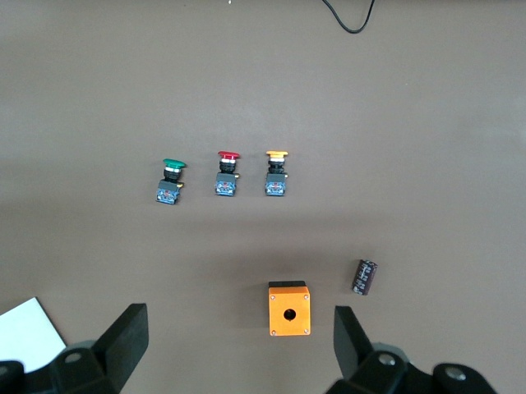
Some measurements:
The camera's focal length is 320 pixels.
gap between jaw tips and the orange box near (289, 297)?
~41.4 centimeters

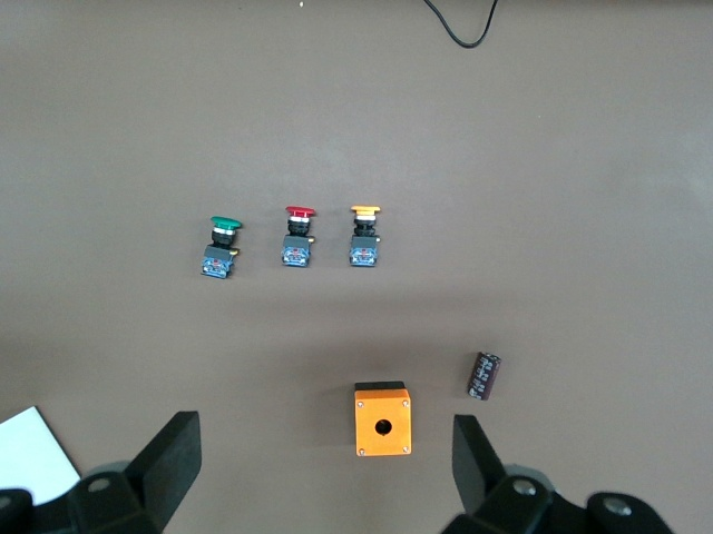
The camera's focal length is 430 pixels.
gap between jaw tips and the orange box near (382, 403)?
~41.4 centimeters

